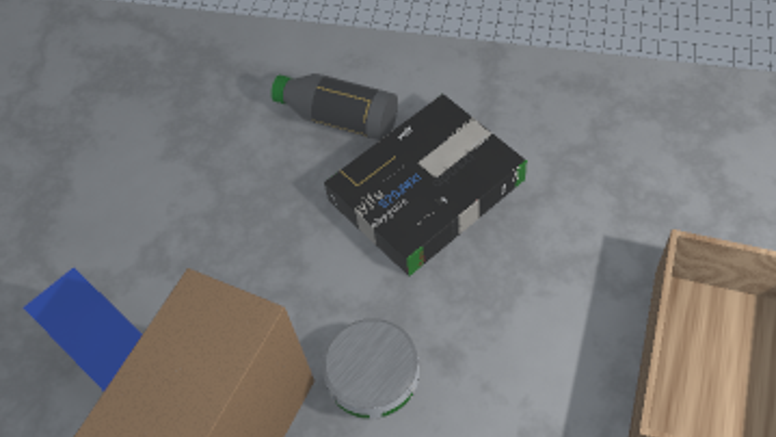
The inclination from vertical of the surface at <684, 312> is 90 degrees.
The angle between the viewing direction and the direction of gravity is 32 degrees.
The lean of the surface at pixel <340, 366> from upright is 90 degrees.
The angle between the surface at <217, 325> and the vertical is 90 degrees.
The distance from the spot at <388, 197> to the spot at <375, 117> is 4 inches.
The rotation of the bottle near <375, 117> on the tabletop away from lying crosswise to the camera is 21 degrees.
